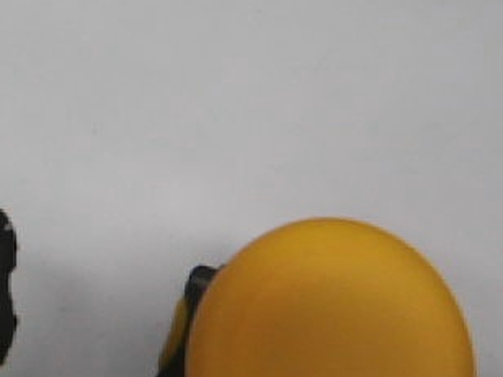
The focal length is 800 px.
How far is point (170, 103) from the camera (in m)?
0.191
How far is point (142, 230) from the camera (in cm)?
17.9
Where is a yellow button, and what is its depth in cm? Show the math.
Pixel: (330, 358)
Opposite edges: (186, 366), (474, 366)
Apparent size = 474 − 186 = 288 px
Physical size ≈ 3.9 cm
Depth = focal length × physical size ÷ apparent size = 800 × 3.9 ÷ 288 = 10.8 cm
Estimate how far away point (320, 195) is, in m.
0.190
